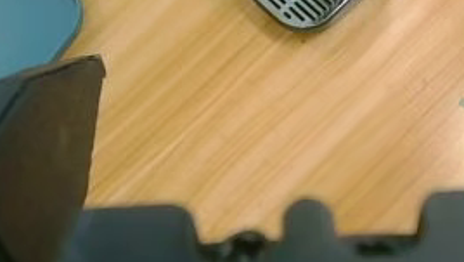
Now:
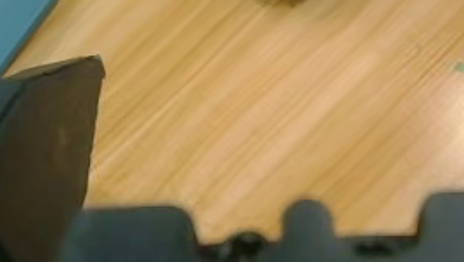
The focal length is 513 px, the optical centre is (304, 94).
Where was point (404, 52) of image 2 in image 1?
[411, 87]
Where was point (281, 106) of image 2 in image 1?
[291, 138]
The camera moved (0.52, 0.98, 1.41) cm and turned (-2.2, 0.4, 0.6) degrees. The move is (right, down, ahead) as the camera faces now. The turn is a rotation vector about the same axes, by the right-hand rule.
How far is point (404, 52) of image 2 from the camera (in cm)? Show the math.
In image 1: (411, 87)
Lens distortion: small
Without the rotation = (411, 87) rotated by (2.2, -0.4, -0.6) degrees = (407, 66)
Shift in y = 66 - 52 = 14 px
Pixels from centre = 66 - 94 = -28 px
Depth = (focal length · move down - pixels from centre · move ahead) / shift = (513 · 0.98 - (-28) · 1.41) / 14 = (502.74 - (-39.48)) / 14 = 542.22 / 14 = 38.7 cm
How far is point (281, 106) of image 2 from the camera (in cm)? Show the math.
In image 1: (291, 138)
Lens distortion: small
Without the rotation = (291, 138) rotated by (2.2, -0.4, -0.6) degrees = (288, 118)
Shift in y = 118 - 106 = 12 px
Pixels from centre = 118 - 94 = 24 px
Depth = (focal length · move down - pixels from centre · move ahead) / shift = (513 · 0.98 - 24 · 1.41) / 12 = (502.74 - 33.84) / 12 = 468.9 / 12 = 39.1 cm
